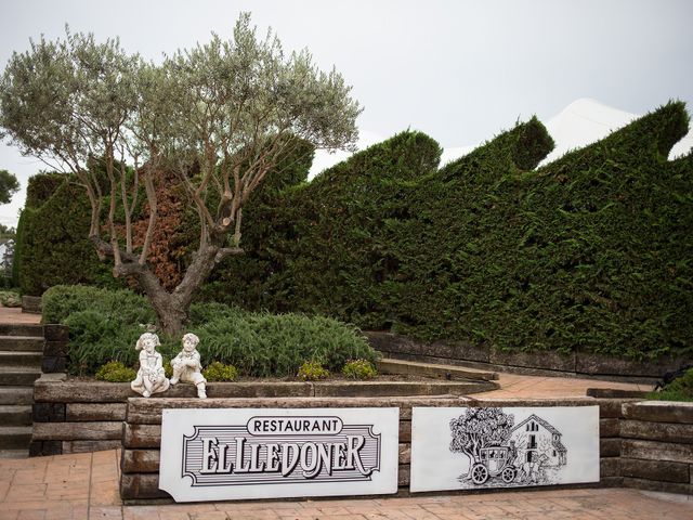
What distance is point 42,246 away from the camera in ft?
50.5

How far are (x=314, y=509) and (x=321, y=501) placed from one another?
0.24 m

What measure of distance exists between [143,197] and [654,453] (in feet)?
38.8

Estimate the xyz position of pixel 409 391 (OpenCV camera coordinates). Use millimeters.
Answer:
(747, 1551, 7598)

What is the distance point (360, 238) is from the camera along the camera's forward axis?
1166 cm

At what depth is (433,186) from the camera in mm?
11094

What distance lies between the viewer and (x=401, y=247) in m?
11.3

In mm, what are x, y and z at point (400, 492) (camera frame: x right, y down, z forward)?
(439, 1904, 5285)

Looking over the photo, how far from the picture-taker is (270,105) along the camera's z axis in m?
9.66

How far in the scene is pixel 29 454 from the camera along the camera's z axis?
20.7ft

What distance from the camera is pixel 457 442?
5398 millimetres

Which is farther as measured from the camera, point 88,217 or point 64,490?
point 88,217

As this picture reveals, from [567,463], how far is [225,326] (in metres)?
4.70

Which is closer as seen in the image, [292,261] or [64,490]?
[64,490]

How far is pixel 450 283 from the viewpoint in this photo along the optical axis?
421 inches

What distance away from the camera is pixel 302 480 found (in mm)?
4977

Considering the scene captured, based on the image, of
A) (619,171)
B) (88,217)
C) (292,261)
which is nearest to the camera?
(619,171)

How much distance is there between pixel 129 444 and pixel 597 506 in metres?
3.72

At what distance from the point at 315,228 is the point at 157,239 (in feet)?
12.3

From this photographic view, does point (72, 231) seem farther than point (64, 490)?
Yes

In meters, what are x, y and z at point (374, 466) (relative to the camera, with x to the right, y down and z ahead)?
(0.22, 1.66, 5.20)

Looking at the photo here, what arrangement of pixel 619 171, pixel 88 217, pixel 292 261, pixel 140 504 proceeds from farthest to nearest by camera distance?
pixel 88 217 > pixel 292 261 > pixel 619 171 > pixel 140 504

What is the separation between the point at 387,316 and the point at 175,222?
5.15 metres
